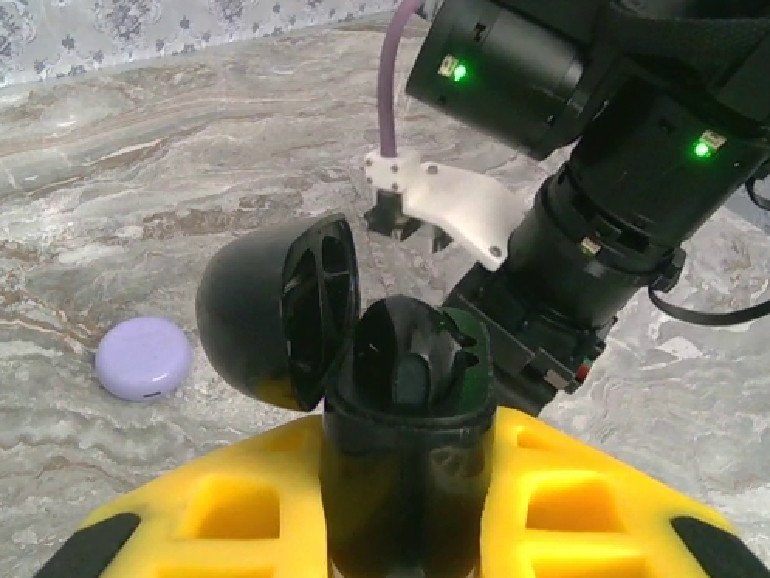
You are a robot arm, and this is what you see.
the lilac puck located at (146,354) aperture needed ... 1.9in
